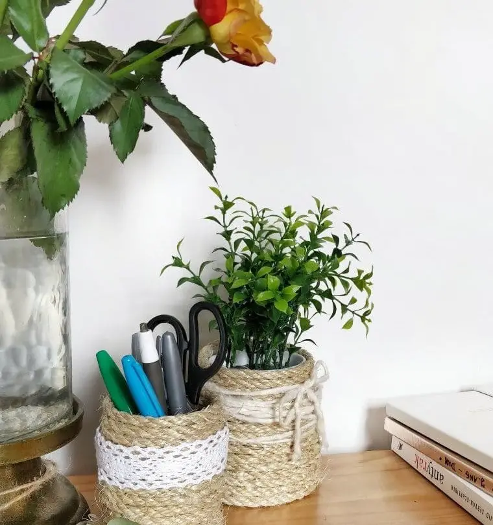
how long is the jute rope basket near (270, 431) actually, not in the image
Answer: 4.2 inches
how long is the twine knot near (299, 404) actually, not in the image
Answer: 3.1 inches
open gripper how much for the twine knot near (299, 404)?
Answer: 1.4 inches
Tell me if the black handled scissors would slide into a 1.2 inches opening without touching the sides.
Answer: No
